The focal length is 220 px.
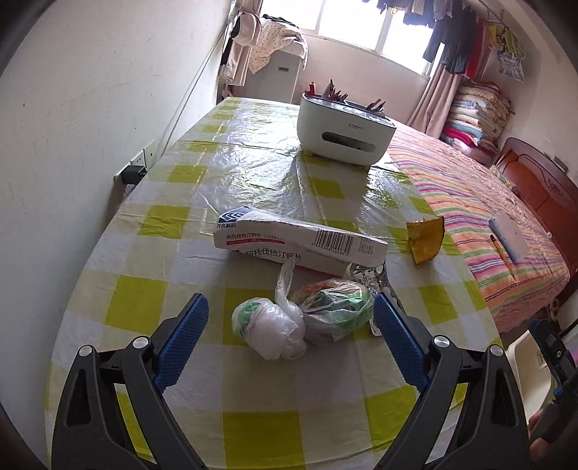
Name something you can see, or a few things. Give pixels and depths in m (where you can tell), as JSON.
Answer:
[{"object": "medicine box", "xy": [299, 246], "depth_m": 0.195}, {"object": "tied plastic bags", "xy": [298, 318], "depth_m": 0.151}, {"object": "foil blister pack", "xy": [368, 274], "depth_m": 0.242}, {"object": "yellow wrapper", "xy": [425, 240], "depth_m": 0.278}, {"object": "counter", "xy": [252, 430]}]

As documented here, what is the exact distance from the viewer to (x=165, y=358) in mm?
65

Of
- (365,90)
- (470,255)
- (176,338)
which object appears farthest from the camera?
(365,90)

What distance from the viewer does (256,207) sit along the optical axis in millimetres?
294

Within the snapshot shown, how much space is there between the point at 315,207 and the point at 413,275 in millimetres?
169

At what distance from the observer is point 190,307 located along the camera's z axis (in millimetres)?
97

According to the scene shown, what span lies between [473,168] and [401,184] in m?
1.183

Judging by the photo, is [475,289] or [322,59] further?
[322,59]

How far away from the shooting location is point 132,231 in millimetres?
217

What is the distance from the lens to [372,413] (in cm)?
13.5

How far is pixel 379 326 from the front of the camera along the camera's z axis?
0.100m

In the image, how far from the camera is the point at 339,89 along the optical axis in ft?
7.016

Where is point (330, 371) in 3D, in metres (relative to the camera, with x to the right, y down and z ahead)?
(0.034, 0.113, 0.161)

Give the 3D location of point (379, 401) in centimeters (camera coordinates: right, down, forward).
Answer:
(7.7, 14.3, 14.3)

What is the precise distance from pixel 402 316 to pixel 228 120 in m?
0.608

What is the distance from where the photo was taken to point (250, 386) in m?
0.141

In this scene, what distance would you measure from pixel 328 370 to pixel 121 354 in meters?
0.158

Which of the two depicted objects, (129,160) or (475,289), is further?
(129,160)
